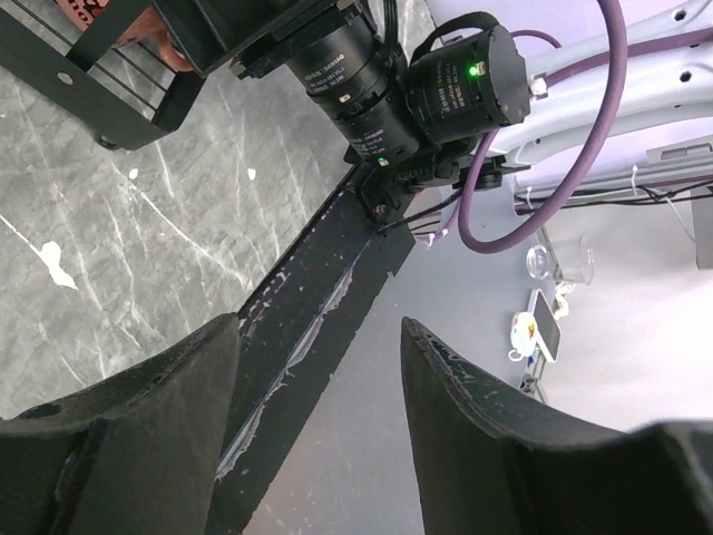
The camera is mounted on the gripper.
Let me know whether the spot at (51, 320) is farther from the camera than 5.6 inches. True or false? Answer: true
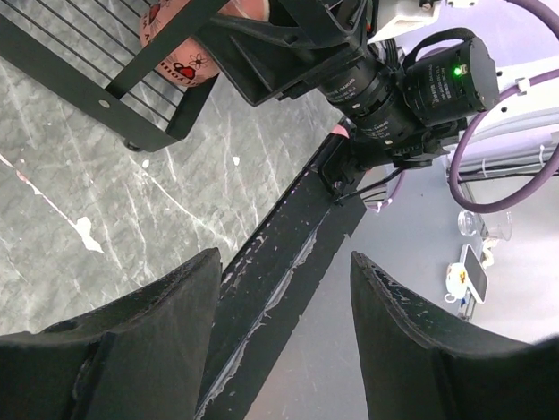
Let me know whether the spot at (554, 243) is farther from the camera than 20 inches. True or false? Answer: true
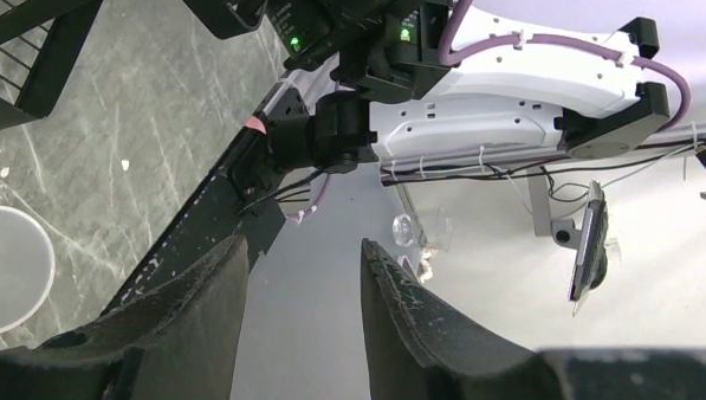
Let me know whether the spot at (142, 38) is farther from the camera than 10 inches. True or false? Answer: true
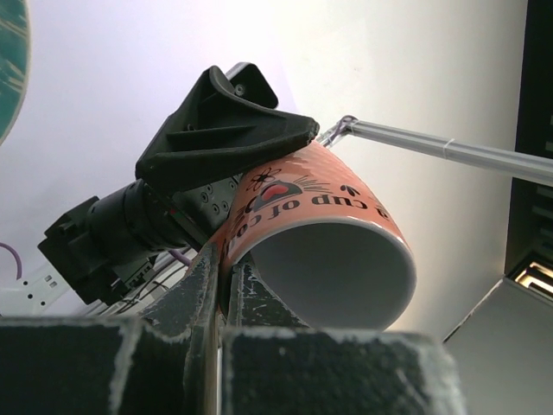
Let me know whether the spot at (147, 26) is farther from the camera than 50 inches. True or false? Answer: false
